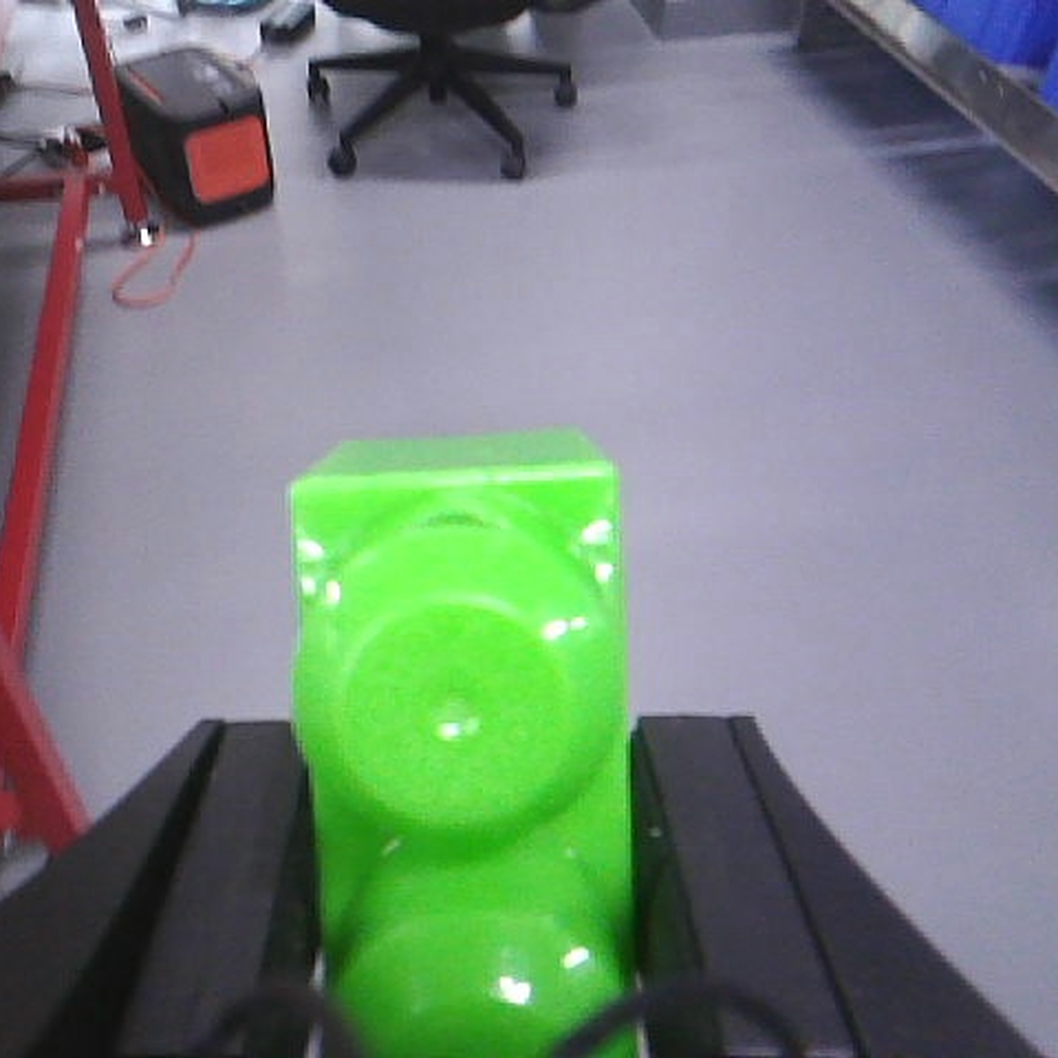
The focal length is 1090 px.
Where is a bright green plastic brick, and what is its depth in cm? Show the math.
Position in the image: (461, 655)
Opposite edges: (306, 751), (625, 742)
Apparent size = sqrt((625 - 306)^2 + (751 - 742)^2) = 319 px
True size ≈ 3.0 cm
Distance from the camera = focal length * true size / apparent size = 1090 * 3.0 / 319 = 10.3 cm
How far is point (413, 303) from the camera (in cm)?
202.1
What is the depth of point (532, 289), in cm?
205.1
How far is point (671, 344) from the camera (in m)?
1.931
